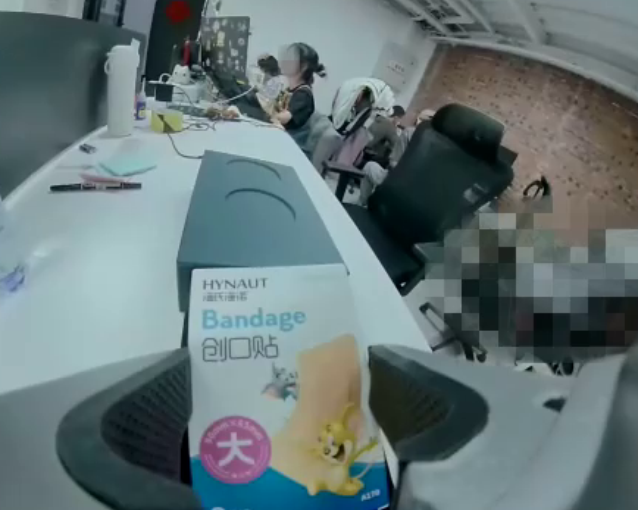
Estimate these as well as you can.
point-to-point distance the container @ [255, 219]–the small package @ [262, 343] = 145 mm
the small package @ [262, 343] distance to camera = 88 mm
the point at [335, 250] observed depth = 224 mm
